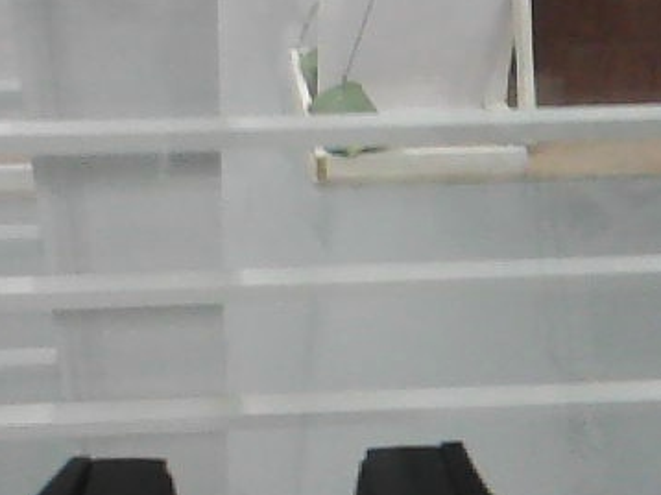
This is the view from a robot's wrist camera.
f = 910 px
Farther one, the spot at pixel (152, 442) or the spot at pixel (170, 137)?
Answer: The spot at pixel (152, 442)
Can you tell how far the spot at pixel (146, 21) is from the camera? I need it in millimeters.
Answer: 354 mm
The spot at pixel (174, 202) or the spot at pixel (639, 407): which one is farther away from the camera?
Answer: The spot at pixel (639, 407)
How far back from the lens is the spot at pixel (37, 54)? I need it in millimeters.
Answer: 353 mm
